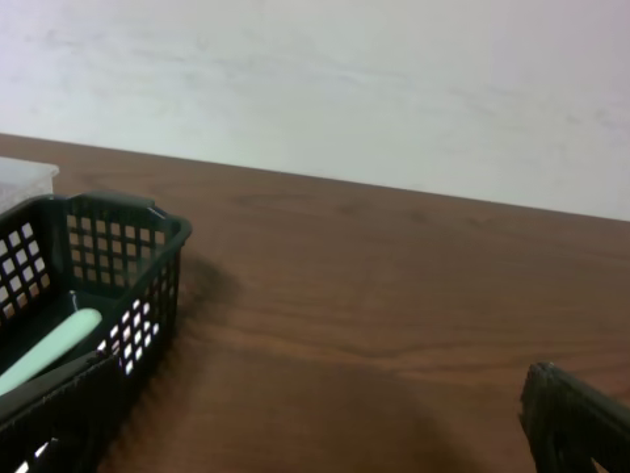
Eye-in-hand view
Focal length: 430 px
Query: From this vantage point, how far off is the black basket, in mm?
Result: About 334 millimetres.
